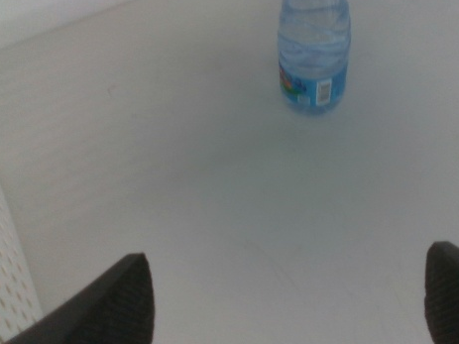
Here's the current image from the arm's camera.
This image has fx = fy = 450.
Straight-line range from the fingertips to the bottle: 11.0 in.
